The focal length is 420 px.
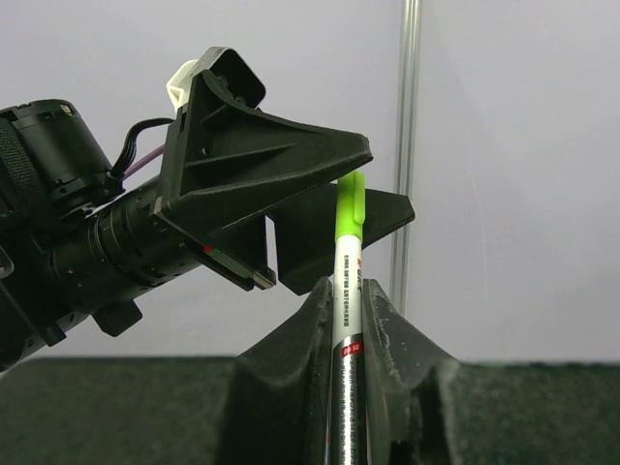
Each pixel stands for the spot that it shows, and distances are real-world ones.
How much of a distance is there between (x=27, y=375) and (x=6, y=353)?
275 mm

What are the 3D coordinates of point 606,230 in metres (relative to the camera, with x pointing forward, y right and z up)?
(0.613, 0.468, 0.004)

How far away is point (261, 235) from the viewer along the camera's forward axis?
0.228 metres

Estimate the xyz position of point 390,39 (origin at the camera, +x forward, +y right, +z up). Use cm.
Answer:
(92.5, 18.2, 43.3)

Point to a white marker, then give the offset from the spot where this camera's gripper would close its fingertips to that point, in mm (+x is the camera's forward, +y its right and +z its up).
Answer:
[348,281], offset (-10, -1, 4)

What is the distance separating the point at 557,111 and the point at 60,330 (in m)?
0.734

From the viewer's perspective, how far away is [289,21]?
81.5 cm

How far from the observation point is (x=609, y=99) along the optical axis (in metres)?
0.592

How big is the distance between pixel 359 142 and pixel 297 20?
2.497ft

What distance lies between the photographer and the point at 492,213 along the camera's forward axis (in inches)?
30.63

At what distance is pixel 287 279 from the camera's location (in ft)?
0.715

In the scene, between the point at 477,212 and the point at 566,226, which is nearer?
the point at 566,226

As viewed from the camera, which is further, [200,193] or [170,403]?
[200,193]

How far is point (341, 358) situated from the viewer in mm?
115

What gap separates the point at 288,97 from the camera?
83.4cm

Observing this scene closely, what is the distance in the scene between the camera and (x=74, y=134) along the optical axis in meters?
0.251

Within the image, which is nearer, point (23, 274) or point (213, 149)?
point (213, 149)

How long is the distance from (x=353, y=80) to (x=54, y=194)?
2.481 feet
